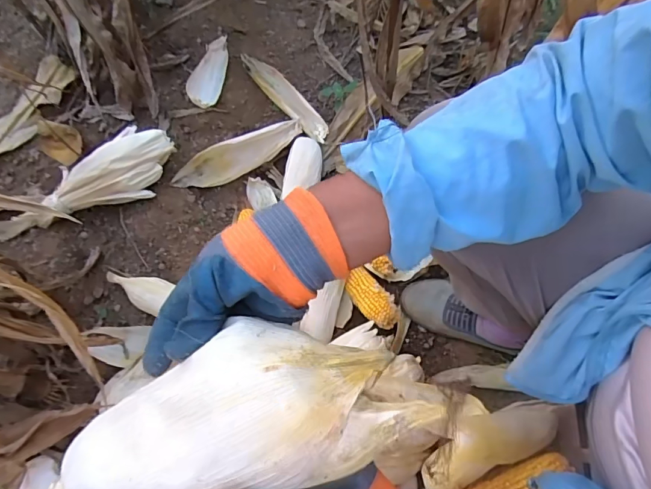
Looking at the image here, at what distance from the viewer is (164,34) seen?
88.8 centimetres

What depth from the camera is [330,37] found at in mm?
971

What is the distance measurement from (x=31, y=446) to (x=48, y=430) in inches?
0.86

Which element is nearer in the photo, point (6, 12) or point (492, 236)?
point (492, 236)

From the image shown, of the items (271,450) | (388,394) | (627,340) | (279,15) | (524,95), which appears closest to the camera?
(271,450)

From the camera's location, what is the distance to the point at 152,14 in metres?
0.91

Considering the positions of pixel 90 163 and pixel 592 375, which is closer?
pixel 592 375

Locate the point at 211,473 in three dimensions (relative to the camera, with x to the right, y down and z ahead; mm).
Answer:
(-66, 131, 232)

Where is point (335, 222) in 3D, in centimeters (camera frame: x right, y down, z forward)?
(0.6, -1.4, 26.3)

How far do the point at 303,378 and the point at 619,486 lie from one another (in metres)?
0.30

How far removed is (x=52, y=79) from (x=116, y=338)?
1.809 feet

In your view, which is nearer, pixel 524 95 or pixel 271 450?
pixel 271 450

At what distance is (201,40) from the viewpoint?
0.90 metres

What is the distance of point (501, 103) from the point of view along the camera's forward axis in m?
0.28

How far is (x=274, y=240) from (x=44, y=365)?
21.67 inches

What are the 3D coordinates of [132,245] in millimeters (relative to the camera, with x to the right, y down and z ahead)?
(-345, 3, 729)

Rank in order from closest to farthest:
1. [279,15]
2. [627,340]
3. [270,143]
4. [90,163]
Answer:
[627,340] → [90,163] → [270,143] → [279,15]

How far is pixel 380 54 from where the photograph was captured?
68.3 centimetres

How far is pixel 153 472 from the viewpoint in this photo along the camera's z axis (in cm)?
24.3

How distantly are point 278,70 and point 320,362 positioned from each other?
2.685 ft

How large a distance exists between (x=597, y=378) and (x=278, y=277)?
0.31 m

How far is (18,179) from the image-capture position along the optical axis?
31.13 inches

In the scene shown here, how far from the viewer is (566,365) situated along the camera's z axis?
379mm
